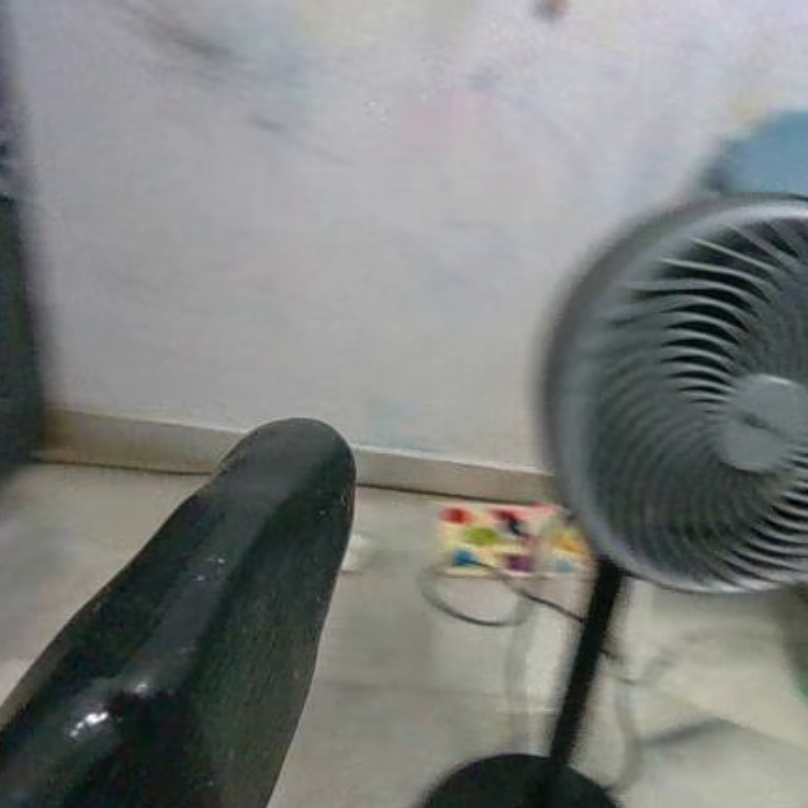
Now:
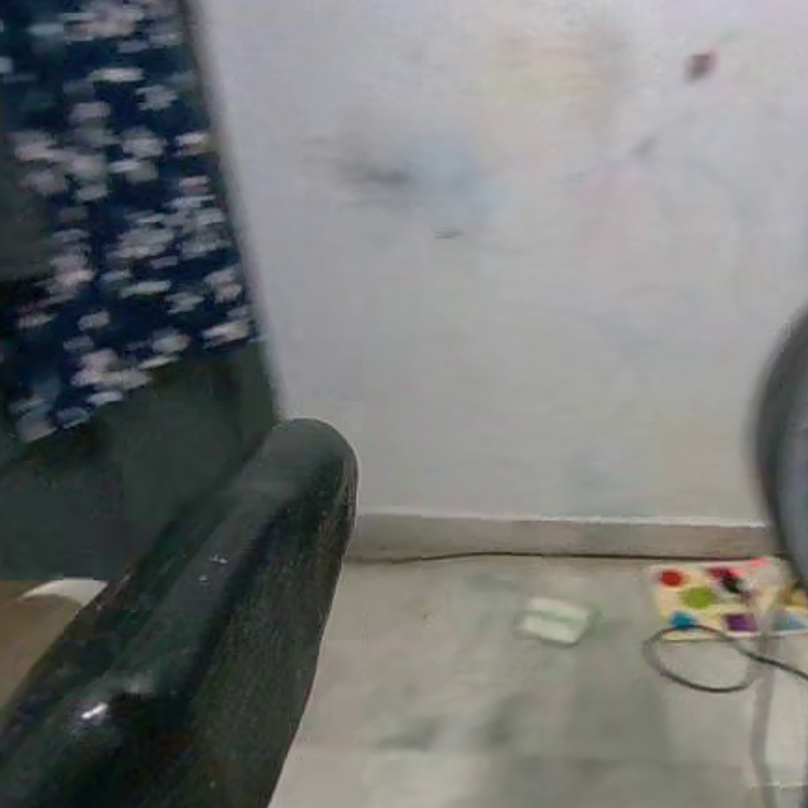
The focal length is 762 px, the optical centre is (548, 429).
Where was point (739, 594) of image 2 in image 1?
[520, 536]
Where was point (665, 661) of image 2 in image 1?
[441, 594]
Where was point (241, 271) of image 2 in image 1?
[8, 115]
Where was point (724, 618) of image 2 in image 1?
[503, 558]
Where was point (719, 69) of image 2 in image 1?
[567, 16]
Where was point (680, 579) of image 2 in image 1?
[465, 517]
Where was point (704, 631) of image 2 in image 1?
[482, 568]
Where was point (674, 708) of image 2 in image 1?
[443, 638]
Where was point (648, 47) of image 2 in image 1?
out of view
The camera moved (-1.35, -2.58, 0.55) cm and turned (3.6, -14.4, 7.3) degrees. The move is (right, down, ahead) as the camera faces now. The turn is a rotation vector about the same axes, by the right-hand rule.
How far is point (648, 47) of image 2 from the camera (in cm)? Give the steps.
Match in image 1: out of view, so can't triangulate
Depth ≈ 102.4 cm
